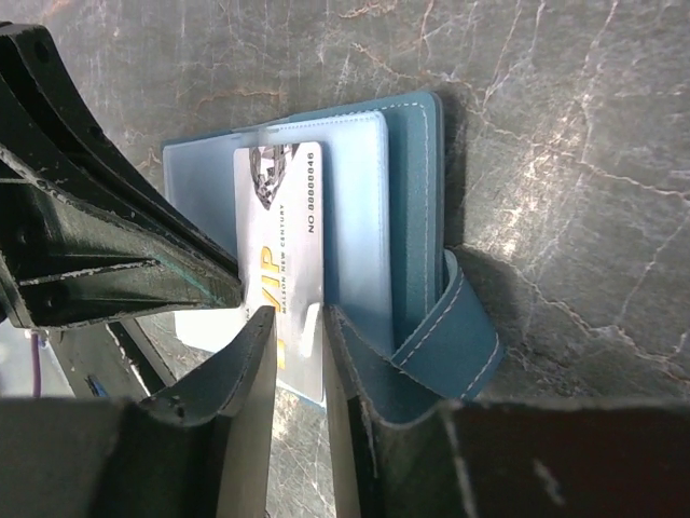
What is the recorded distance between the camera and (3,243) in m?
0.145

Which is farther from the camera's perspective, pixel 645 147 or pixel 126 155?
pixel 126 155

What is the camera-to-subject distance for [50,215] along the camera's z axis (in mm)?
155

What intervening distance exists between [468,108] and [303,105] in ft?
0.208

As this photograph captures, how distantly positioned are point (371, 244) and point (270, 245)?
45mm

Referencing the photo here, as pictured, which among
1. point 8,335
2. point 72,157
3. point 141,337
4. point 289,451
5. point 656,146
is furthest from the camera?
point 8,335

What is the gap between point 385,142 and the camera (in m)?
0.127

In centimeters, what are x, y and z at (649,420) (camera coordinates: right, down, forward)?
(2.2, 1.1, 3.5)

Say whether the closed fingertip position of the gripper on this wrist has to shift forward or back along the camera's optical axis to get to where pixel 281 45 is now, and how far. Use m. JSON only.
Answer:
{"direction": "forward", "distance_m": 0.019}

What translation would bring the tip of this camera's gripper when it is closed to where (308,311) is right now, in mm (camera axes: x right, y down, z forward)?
(3, 0, 6)

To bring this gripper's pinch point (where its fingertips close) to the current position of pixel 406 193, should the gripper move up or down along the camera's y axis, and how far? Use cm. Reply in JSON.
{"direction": "up", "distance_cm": 3.5}

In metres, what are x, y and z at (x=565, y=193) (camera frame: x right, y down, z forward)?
(0.050, -0.015, 0.111)

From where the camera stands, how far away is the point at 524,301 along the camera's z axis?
0.395 ft

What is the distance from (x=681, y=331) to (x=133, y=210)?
15.9cm

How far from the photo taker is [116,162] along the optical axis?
16.8 centimetres

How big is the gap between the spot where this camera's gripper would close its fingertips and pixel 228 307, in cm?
4.7

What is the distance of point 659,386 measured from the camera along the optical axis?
10.3 cm

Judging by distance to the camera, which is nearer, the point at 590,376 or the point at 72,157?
the point at 590,376

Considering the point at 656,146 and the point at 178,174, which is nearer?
the point at 656,146

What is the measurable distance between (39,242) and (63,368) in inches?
11.98

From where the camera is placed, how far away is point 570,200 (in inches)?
4.35

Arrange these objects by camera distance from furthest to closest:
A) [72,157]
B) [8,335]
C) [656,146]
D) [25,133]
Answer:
[8,335]
[72,157]
[25,133]
[656,146]

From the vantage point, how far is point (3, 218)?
0.144 m

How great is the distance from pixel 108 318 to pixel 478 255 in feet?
0.458

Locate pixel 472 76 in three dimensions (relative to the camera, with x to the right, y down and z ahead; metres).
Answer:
(0.032, -0.047, 0.122)

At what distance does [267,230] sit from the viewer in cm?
16.4

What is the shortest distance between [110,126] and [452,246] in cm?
24.6
